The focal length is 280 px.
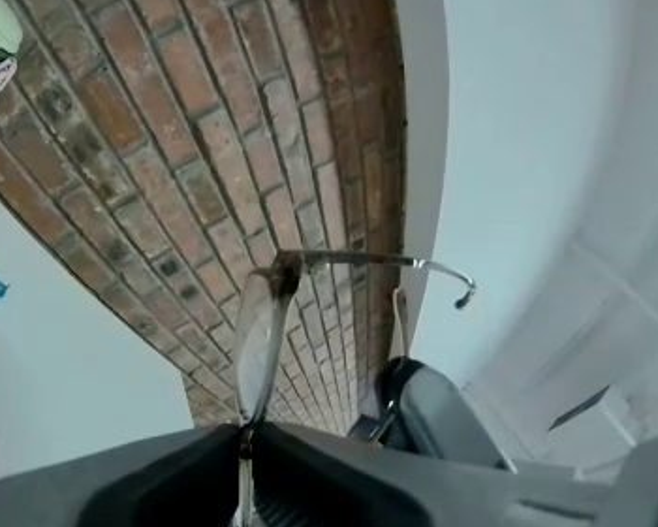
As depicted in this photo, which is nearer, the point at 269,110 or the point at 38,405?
the point at 38,405

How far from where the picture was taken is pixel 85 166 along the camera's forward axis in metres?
0.295

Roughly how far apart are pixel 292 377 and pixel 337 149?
0.826 meters

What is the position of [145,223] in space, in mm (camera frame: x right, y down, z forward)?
(-292, -72, 396)

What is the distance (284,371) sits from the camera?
97.5cm

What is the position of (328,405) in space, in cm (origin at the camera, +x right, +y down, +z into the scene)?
(2.1, 76.2, 144.4)

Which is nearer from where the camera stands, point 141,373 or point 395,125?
point 141,373

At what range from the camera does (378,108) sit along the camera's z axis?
56.0 cm

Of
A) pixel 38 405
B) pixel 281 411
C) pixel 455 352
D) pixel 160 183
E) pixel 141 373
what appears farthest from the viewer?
pixel 455 352

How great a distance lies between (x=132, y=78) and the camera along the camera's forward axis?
283 mm

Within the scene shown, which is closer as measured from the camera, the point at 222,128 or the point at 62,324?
the point at 62,324

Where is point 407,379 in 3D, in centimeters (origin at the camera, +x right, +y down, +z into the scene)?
(3.5, 4.9, 11.9)

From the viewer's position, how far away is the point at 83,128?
27.1cm

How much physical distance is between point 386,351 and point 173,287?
1.142 metres

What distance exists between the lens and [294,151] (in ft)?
1.647

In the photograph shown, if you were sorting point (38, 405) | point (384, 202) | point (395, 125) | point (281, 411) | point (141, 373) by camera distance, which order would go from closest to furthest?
point (38, 405) → point (141, 373) → point (395, 125) → point (384, 202) → point (281, 411)

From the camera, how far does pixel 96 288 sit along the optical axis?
0.391 m

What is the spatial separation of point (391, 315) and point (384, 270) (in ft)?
1.046

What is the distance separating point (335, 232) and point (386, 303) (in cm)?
49.4

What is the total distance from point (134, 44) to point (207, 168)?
0.211 m

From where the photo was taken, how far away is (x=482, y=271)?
37.99 inches

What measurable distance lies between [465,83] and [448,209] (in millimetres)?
261

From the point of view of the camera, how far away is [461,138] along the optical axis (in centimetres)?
51.1
